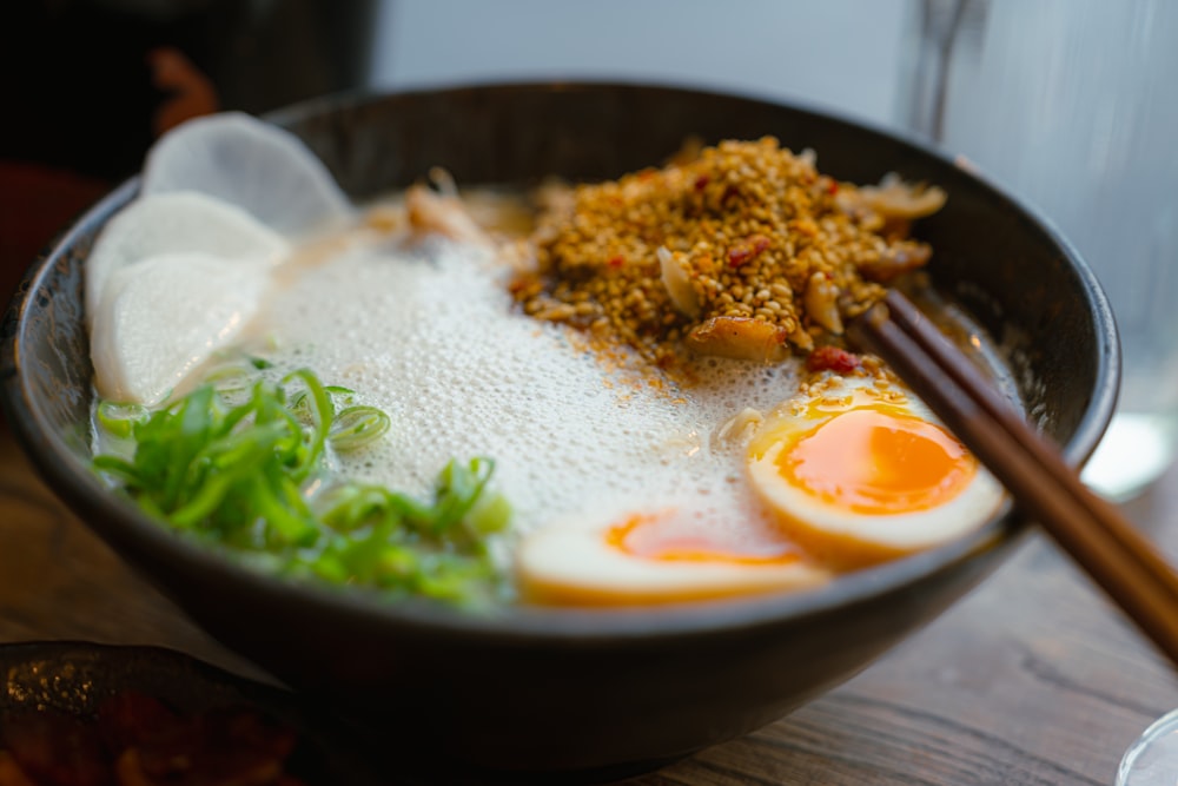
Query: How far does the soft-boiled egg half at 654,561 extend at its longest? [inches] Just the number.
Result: 1.9
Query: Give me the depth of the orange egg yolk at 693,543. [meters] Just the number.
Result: 0.283
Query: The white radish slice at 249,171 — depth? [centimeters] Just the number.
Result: 38.5
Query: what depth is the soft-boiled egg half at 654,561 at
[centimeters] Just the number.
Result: 27.2
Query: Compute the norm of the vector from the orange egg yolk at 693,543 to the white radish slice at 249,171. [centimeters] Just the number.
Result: 15.7
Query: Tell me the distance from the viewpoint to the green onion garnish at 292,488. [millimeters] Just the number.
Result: 284
